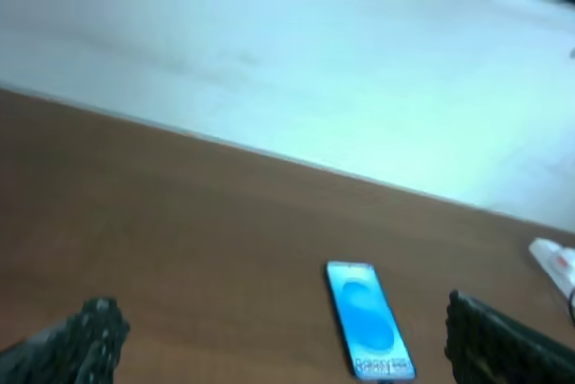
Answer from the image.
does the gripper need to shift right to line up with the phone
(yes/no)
yes
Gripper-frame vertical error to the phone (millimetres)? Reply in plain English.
In the wrist view, the vertical jog that puts the tool tip in line with the phone is 254 mm down.
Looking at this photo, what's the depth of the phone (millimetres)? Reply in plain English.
Measured from the camera, the phone is 389 mm away.
